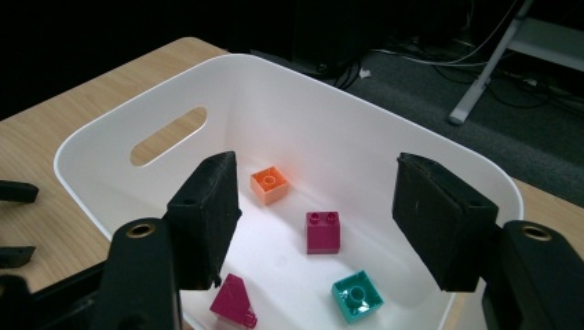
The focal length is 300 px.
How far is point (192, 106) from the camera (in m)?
0.273
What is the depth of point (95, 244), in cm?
30.6
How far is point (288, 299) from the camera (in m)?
0.270
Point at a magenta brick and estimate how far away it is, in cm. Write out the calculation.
Pixel: (322, 223)
Endpoints: (322, 212), (322, 253)
Apparent size = 253 − 212 = 41 px
Physical size ≈ 4.0 cm
Depth = focal length × physical size ÷ apparent size = 300 × 4.0 ÷ 41 = 29.3 cm
